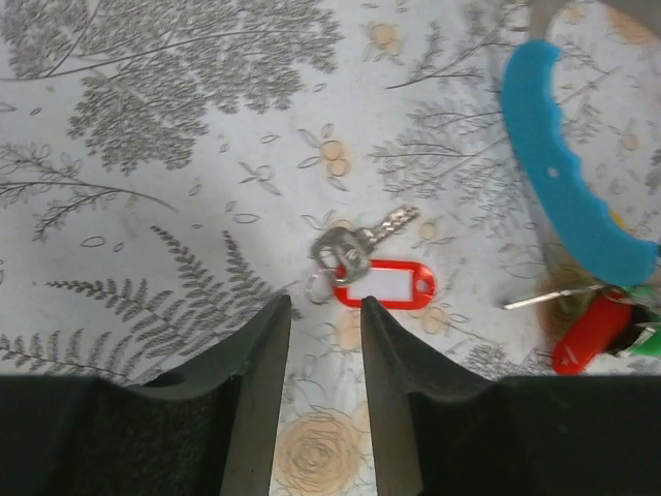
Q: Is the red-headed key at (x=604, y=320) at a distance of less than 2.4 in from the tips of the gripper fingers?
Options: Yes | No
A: No
